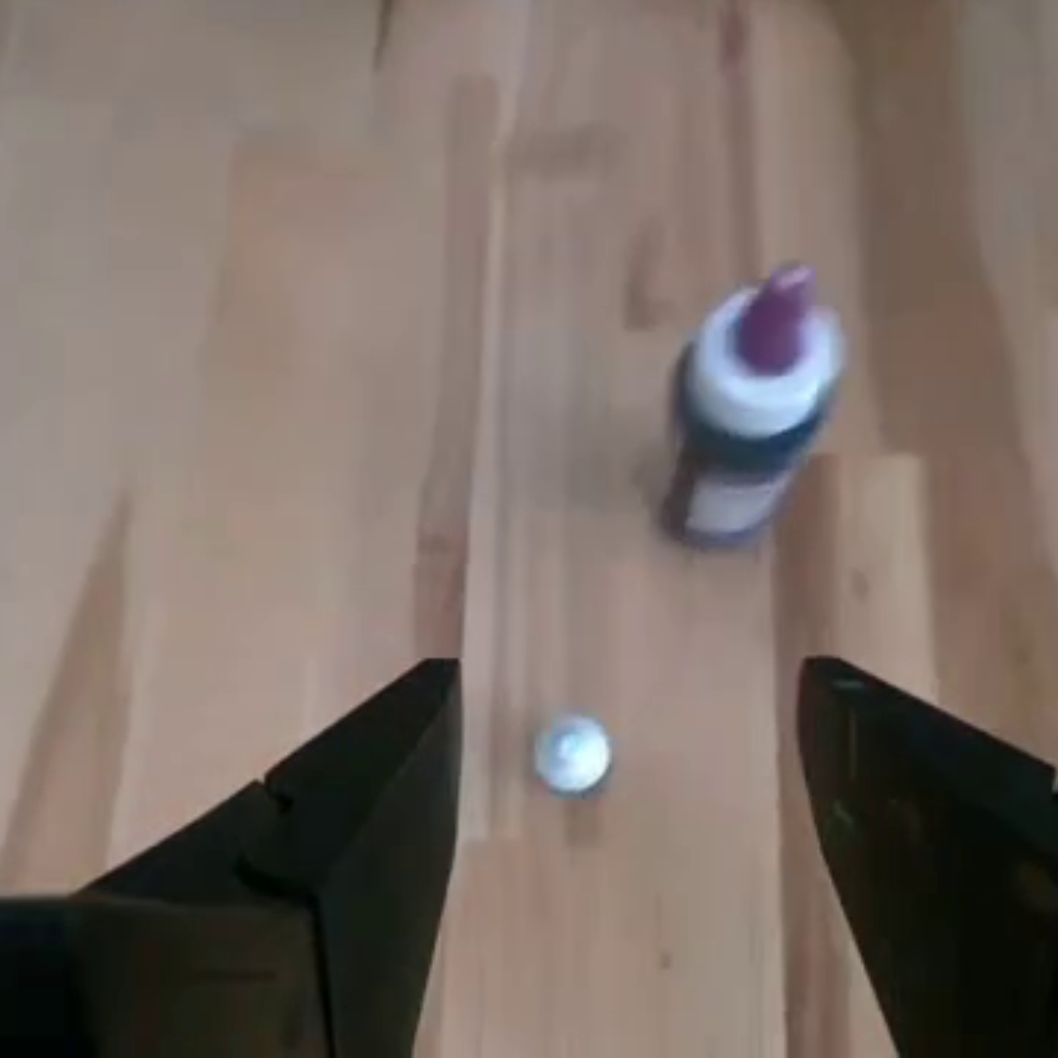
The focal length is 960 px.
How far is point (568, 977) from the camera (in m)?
0.244
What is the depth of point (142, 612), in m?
0.273
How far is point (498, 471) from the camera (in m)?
0.281
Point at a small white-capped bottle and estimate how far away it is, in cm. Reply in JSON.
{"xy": [571, 756], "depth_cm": 22.6}
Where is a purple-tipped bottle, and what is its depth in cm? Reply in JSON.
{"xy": [745, 409], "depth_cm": 19.0}
